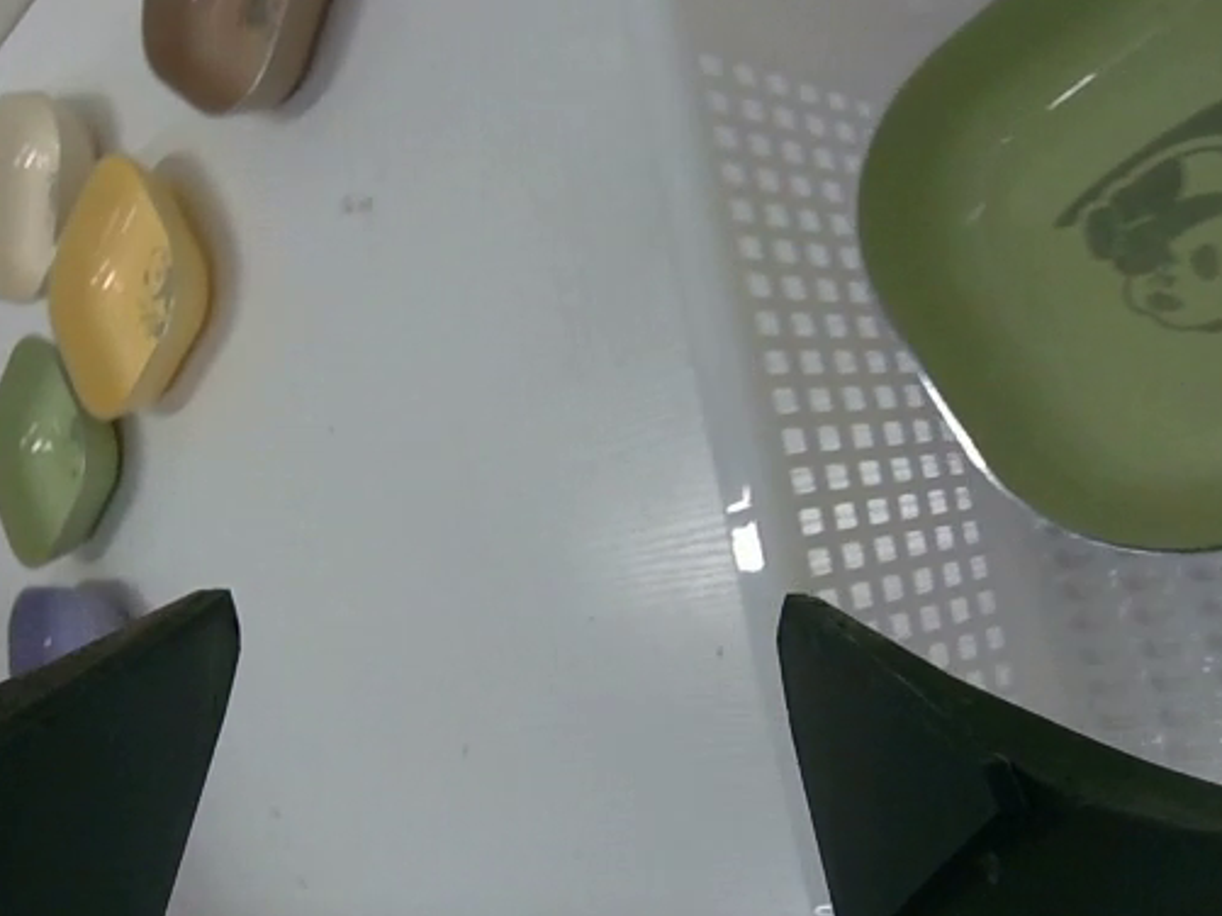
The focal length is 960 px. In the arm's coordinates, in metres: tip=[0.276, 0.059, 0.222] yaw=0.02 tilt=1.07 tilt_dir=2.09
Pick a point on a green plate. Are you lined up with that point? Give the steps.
Green plate: at (1103, 281)
Spot straight below the gripper: (855, 570)
Offset right in the image ~ 0.050 m
Offset up in the image ~ 0.075 m
Image right, in the arm's axes = (cos(yaw), sin(yaw)) = (cos(0.02), sin(0.02)) = (1.000, 0.020)
Image up, in the arm's axes = (-sin(yaw), cos(yaw)) = (-0.020, 1.000)
Move = offset right * image right + offset up * image up = 0.050 * (1.000, 0.020) + 0.075 * (-0.020, 1.000) = (0.049, 0.076) m
New position = tip + move = (0.276, 0.059) + (0.049, 0.076) = (0.325, 0.135) m
Distance to move = sqrt(0.049**2 + 0.076**2) = 0.090 m
Lined up (within 0.02 m)? 0.090 >= 0.02, so no
